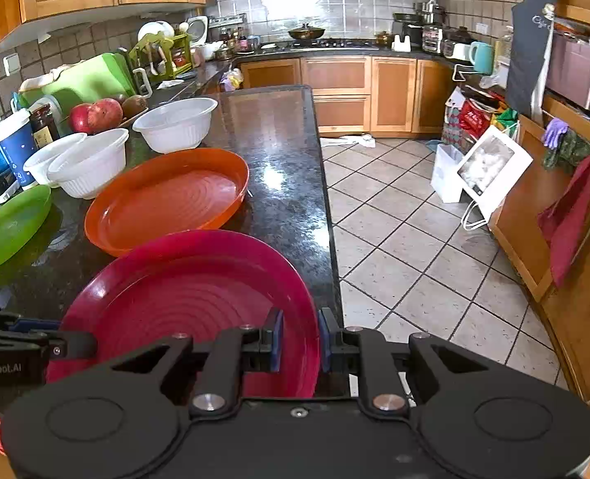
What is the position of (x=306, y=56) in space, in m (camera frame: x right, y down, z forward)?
(0.084, -1.468, 2.153)

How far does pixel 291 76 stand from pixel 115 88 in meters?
1.94

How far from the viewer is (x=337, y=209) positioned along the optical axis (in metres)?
1.90

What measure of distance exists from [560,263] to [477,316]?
47.8 centimetres

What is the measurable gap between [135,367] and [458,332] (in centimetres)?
140.7

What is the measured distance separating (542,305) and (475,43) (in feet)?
5.47

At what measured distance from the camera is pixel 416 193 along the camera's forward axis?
1971mm

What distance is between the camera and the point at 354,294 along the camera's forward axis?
4.620 ft

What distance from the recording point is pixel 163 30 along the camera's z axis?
1507 millimetres

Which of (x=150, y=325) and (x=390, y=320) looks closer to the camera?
(x=150, y=325)

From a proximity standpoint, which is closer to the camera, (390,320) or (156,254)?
(156,254)

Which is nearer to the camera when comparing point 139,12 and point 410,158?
point 139,12

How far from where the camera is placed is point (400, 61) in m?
2.12

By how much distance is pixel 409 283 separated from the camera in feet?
4.67

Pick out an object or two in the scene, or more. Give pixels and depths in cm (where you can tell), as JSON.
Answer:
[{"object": "red towel", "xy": [570, 216]}, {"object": "counter", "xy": [277, 167], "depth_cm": 34.9}, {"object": "tiled floor", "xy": [397, 233], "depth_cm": 169.9}, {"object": "orange plate", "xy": [166, 200], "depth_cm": 31.1}, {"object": "green plate", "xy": [8, 226]}, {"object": "pink plate", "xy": [195, 298], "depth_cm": 17.2}]

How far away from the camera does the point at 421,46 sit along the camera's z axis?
83.54 inches

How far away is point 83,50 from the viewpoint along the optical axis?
109.1cm

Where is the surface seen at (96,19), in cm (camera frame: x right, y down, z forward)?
(-103.3, -113.6, 101.8)
